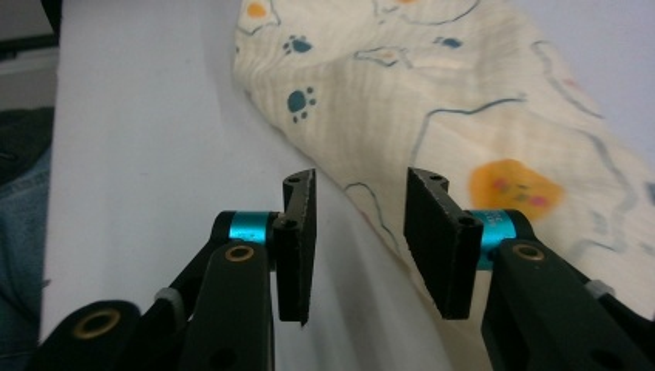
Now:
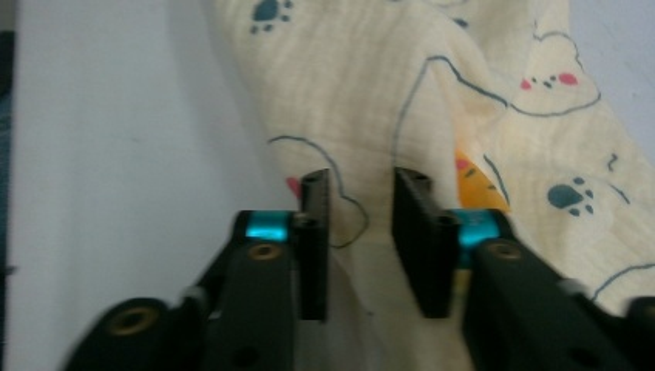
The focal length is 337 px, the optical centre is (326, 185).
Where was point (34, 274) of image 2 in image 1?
[65, 283]
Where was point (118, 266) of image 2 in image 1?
[131, 272]
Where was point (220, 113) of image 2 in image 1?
[213, 146]
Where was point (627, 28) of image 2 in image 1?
[558, 46]
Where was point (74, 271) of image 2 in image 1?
[97, 278]
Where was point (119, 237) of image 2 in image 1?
[133, 249]
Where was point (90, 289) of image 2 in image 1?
[109, 292]
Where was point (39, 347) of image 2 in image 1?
hidden
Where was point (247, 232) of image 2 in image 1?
on the gripper
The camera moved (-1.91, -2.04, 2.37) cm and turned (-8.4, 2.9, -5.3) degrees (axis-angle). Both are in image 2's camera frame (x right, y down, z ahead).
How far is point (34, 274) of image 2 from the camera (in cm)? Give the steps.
In image 1: (65, 283)
Lens distortion: small
Without the rotation = (65, 283) rotated by (8.4, -2.9, 5.3) degrees = (38, 209)
Disparity in y = 209 - 274 = -65 px
Pixels from centre = 209 - 185 = 24 px
Depth = (focal length × move down - pixels from centre × move ahead) / disparity = (337 × (-2.04) - 24 × 2.37) / (-65) = (-687.48 - 56.88) / (-65) = -744.36 / (-65) = 11.5 cm
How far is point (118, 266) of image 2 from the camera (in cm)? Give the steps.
In image 1: (131, 272)
Lens distortion: small
Without the rotation = (131, 272) rotated by (8.4, -2.9, 5.3) degrees = (107, 204)
Disparity in y = 204 - 266 = -62 px
Pixels from centre = 204 - 185 = 19 px
Depth = (focal length × move down - pixels from centre × move ahead) / disparity = (337 × (-2.04) - 19 × 2.37) / (-62) = (-687.48 - 45.03) / (-62) = -732.51 / (-62) = 11.8 cm
